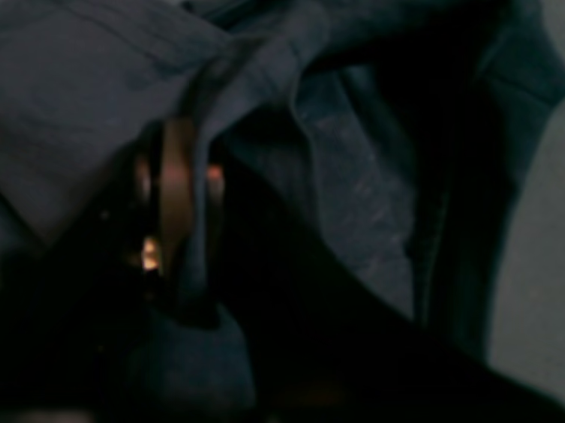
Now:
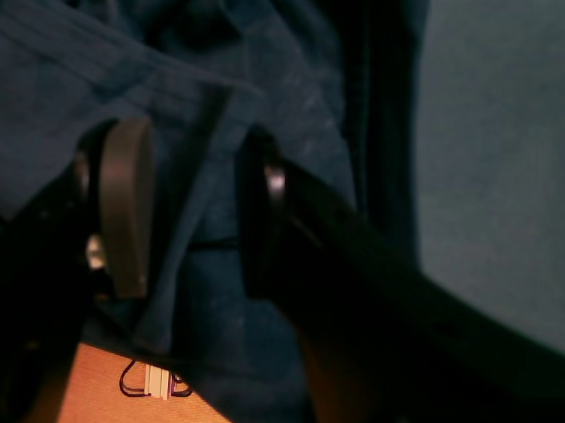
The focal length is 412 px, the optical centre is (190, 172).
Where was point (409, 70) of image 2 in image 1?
[497, 215]
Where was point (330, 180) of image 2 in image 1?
[388, 300]
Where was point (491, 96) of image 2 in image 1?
out of view
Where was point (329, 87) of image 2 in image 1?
[399, 201]
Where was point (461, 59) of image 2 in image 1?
[545, 199]
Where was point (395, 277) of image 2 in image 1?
on the gripper
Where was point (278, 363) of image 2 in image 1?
out of view
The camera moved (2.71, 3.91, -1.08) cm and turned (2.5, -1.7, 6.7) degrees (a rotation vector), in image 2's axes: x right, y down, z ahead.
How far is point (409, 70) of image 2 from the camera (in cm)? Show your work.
Match in image 1: (497, 215)
Lens distortion: small
Corrected for the turn = (497, 215) rotated by (-2.5, 1.7, -6.7) degrees = (522, 197)
Parallax in y = 197 - 70 = 127 px
Pixels from centre = 197 - 172 = 25 px
Depth = (focal length * move down - pixels from centre * move ahead) / parallax = (412 * 3.91 - 25 * (-1.08)) / 127 = (1610.92 - (-27)) / 127 = 1637.92 / 127 = 12.9 cm
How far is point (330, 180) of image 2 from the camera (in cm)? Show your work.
Match in image 1: (388, 300)
Lens distortion: small
Corrected for the turn = (388, 300) rotated by (-2.5, 1.7, -6.7) degrees = (421, 297)
Parallax in y = 297 - 180 = 117 px
Pixels from centre = 297 - 172 = 125 px
Depth = (focal length * move down - pixels from centre * move ahead) / parallax = (412 * 3.91 - 125 * (-1.08)) / 117 = (1610.92 - (-135)) / 117 = 1745.92 / 117 = 14.9 cm
